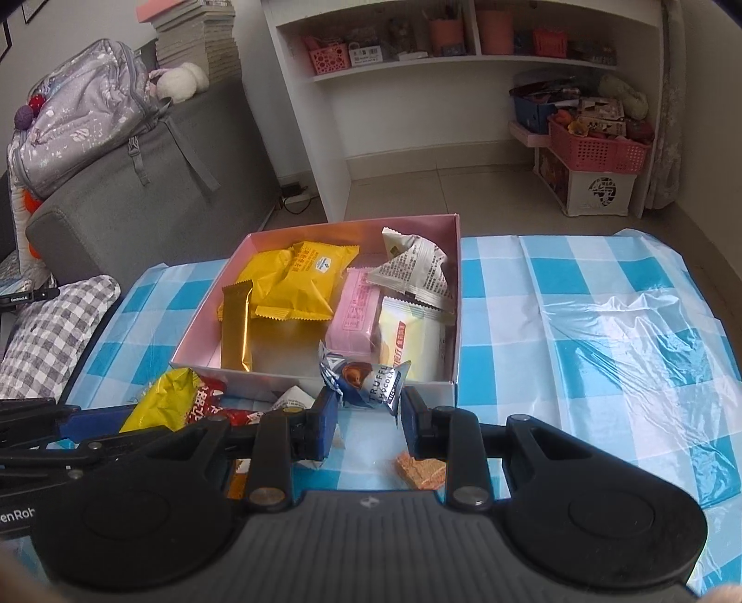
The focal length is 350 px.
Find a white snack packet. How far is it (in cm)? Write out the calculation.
Pixel: (413, 271)
Edges: (410, 293), (429, 240)
Apparent size = √((429 − 410)² + (293 − 240)²) = 56 px
True size ≈ 4.9 cm
Distance = focal length × true size ÷ apparent size = 350 × 4.9 ÷ 56 = 30.6 cm
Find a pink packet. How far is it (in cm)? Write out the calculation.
Pixel: (351, 327)
Edges: (335, 311), (376, 315)
Apparent size = √((376 − 335)² + (315 − 311)²) = 41 px
True size ≈ 3.5 cm
Distance = focal length × true size ÷ apparent size = 350 × 3.5 ÷ 41 = 29.9 cm
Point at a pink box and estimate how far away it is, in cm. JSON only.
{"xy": [284, 350], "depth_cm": 32.4}
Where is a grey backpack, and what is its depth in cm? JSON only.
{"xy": [104, 120], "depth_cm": 42.5}
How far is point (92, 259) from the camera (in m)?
0.44
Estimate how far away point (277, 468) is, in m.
0.07
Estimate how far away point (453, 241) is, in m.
0.34
